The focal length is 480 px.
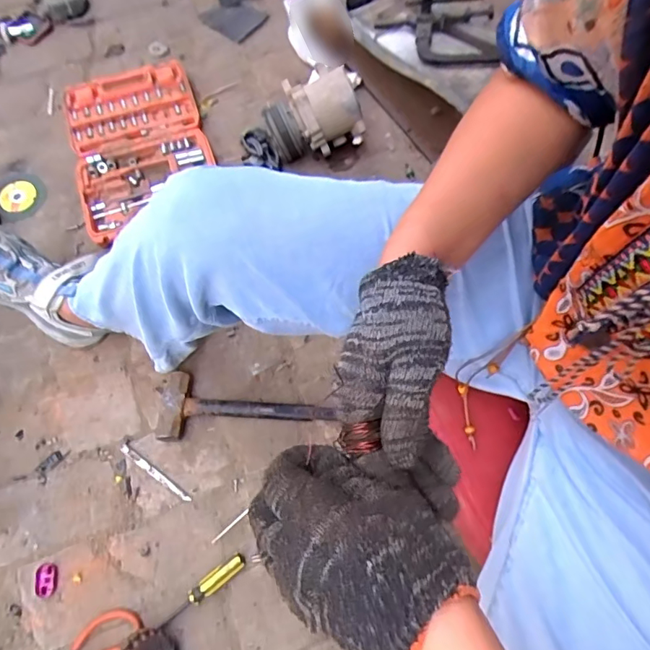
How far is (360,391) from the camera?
0.273 metres

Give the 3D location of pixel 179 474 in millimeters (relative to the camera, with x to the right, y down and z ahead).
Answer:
(-216, 222, 711)

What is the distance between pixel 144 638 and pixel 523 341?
22.59 inches

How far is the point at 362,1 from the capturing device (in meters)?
1.052

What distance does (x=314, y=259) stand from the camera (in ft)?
1.312

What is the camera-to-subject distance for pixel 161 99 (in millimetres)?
981

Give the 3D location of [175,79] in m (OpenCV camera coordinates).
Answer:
(-0.314, -0.519, 1.010)

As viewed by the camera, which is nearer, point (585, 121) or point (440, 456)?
point (440, 456)

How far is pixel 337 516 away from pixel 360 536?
14mm

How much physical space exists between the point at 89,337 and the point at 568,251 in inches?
27.53

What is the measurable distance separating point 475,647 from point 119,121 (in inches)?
41.42

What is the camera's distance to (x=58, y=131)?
98.7cm

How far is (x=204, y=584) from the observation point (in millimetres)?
642

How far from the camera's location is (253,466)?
716 mm

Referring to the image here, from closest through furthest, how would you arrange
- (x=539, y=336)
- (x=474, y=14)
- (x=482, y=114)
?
(x=482, y=114) < (x=539, y=336) < (x=474, y=14)

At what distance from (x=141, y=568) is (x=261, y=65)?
3.270 feet

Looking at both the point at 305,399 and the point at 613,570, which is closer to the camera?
the point at 613,570

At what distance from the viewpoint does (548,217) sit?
0.429 meters

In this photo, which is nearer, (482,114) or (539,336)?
(482,114)

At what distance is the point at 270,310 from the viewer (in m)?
0.444

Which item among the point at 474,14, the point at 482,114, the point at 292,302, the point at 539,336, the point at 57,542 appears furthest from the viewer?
the point at 474,14

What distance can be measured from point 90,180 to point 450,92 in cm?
67.8

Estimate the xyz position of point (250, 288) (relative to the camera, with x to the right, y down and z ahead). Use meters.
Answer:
(-0.065, -0.032, 0.417)
